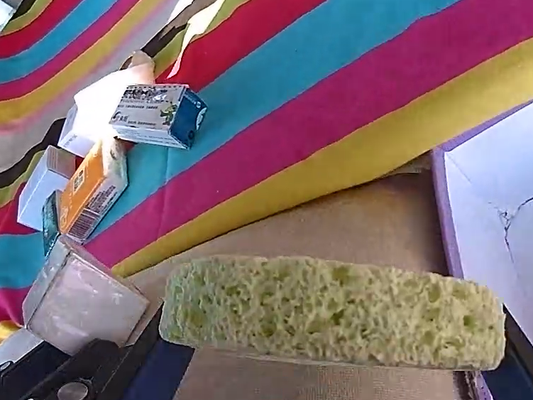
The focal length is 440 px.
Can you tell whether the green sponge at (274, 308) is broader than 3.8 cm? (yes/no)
no
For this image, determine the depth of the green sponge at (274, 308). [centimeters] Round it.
8
